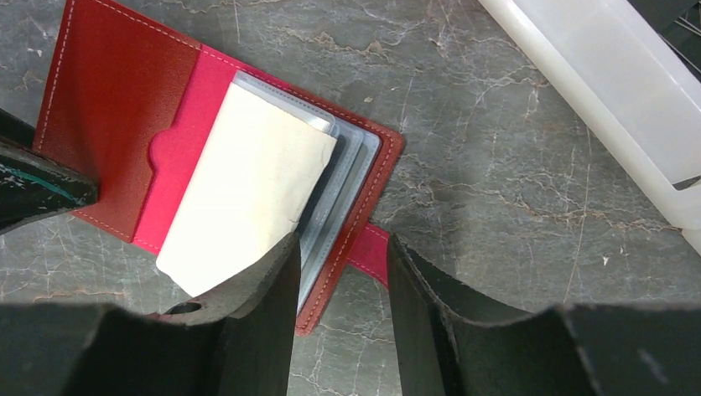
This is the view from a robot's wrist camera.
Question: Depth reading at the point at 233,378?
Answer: 6 centimetres

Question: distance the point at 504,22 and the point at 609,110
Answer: 5 centimetres

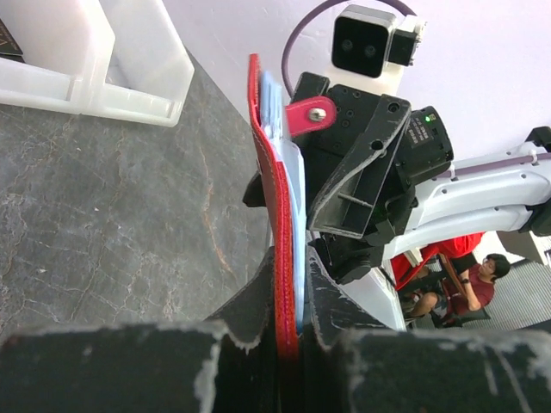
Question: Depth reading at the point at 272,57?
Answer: 65 centimetres

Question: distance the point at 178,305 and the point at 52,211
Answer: 13 centimetres

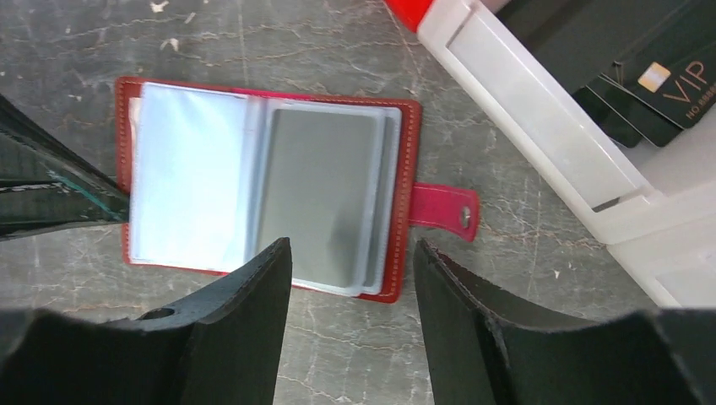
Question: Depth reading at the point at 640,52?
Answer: 16 centimetres

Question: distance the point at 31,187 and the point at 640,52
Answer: 28 centimetres

